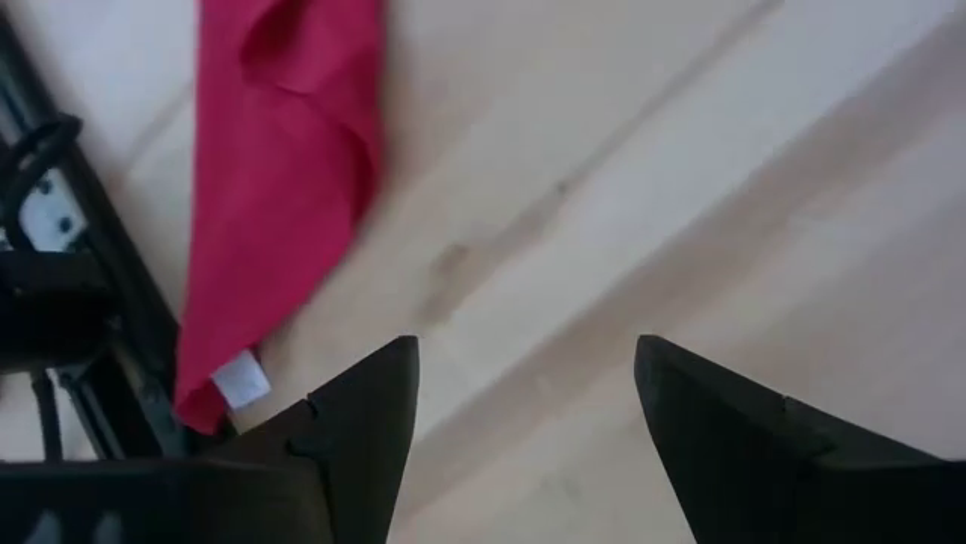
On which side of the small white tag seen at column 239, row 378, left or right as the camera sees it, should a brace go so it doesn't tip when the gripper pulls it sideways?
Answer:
right
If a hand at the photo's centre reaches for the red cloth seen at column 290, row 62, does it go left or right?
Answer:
left
